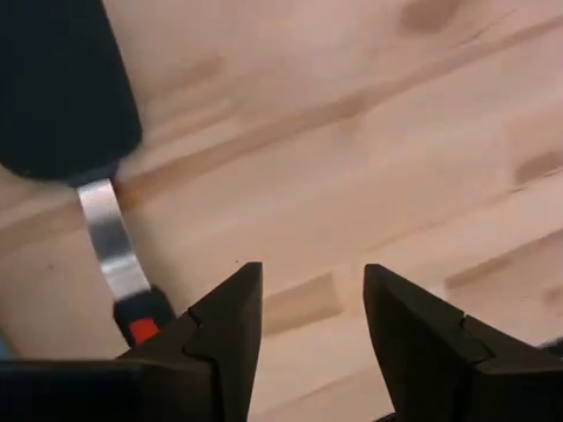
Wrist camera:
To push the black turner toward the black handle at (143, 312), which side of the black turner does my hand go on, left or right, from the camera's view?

Left.

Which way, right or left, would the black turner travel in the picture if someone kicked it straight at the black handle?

Right.

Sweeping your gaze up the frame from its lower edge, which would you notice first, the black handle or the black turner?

The black handle.

